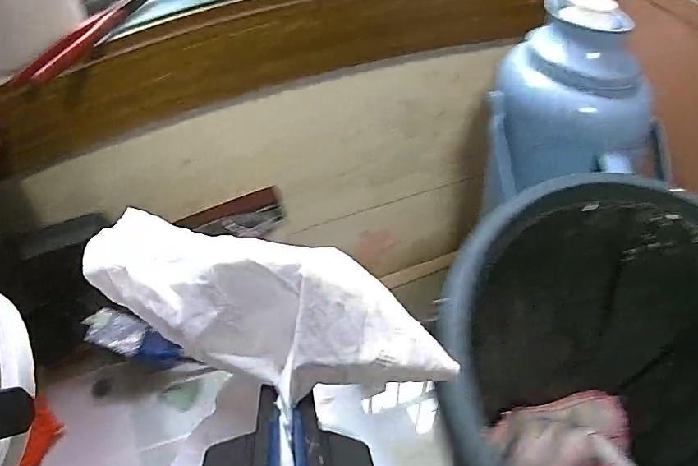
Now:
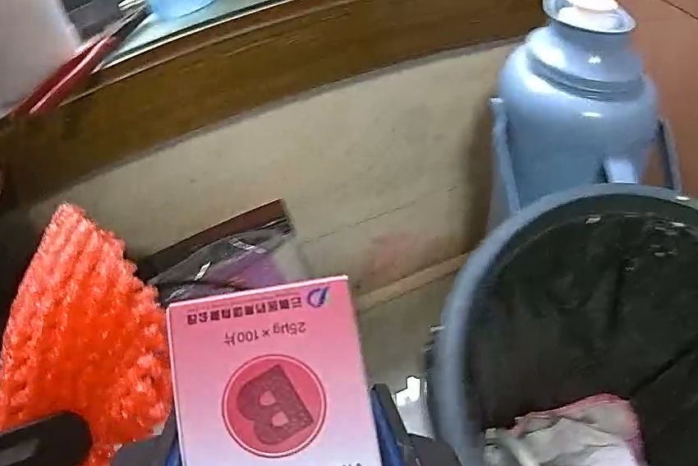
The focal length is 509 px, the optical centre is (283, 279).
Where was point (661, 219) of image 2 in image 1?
[655, 210]
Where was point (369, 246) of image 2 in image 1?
[358, 239]
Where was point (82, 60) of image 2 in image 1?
[86, 32]
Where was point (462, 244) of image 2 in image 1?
[450, 243]
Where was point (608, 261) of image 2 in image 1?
[603, 251]
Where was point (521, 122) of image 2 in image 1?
[519, 114]
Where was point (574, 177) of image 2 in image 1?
[570, 168]
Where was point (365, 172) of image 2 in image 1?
[359, 163]
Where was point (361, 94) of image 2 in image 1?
[360, 85]
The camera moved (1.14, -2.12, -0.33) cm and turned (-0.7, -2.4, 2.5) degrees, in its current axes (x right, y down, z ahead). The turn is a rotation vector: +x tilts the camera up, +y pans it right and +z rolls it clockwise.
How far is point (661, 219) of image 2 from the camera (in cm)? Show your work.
Match in image 1: (655, 210)
Lens distortion: too large to triangulate
Depth by eye ~ 26.9 cm
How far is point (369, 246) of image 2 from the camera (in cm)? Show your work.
Match in image 1: (358, 239)
Lens distortion: small
Corrected for the turn = (358, 239) rotated by (0.7, 2.4, -2.5) degrees = (378, 229)
Shift in y = 229 - 246 = -17 px
Pixels from centre = 229 - 279 = -50 px
Depth = (focal length * move down - pixels from centre * move ahead) / shift = (509 * (-2.12) - (-50) * (-0.33)) / (-17) = (-1079.08 - 16.5) / (-17) = -1095.58 / (-17) = 64.4 cm
